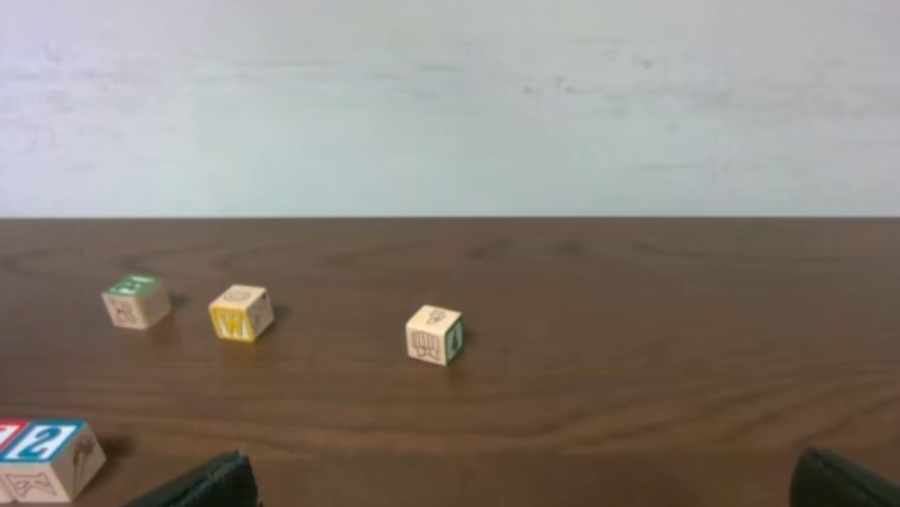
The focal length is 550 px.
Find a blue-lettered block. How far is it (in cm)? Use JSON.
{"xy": [51, 460], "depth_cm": 27.1}
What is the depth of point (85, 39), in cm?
54.2
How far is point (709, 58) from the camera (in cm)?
56.5
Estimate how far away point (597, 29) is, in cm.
54.9
